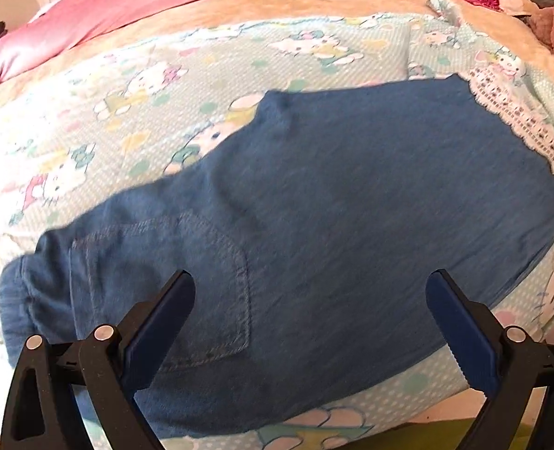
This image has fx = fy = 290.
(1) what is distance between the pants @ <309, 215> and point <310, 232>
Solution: 0.011 meters
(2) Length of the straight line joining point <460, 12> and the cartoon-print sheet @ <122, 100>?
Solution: 0.600 meters
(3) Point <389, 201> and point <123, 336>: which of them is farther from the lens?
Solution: Point <389, 201>
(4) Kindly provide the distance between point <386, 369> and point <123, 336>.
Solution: 0.136 meters
